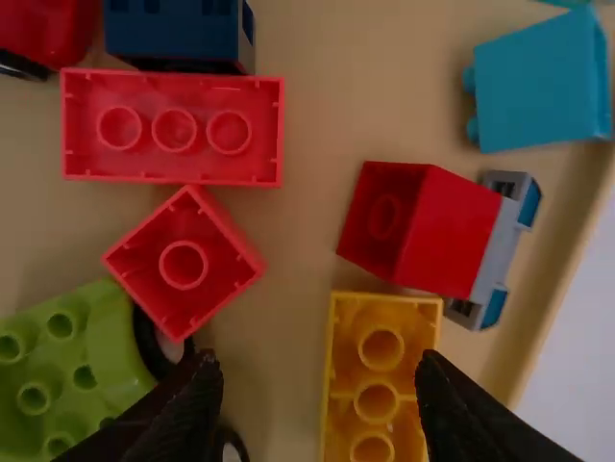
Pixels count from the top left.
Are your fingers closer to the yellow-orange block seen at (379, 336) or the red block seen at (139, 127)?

The yellow-orange block.

